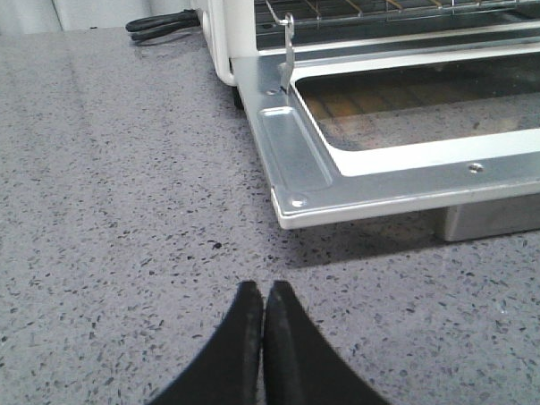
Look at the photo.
Which lies at the greater depth: the spot at pixel <352, 392> or the spot at pixel <151, 228>? Answer in a sentence.

The spot at pixel <151, 228> is the more distant one.

Which is at less depth: the spot at pixel <508, 125> or the spot at pixel <449, 377>? Tell me briefly.

The spot at pixel <449, 377>, by the look of it.

How far back from the lens is the spot at pixel <6, 119> in cm? Tell me briefly.

Approximately 33.9 cm.

So how far away from us is the spot at pixel <271, 374> in this picture in cm? Answer in a sentence.

Its depth is about 8.7 cm.

Quick one: depth of the spot at pixel <184, 44> in cm? Tell me briefly.

46.1 cm.

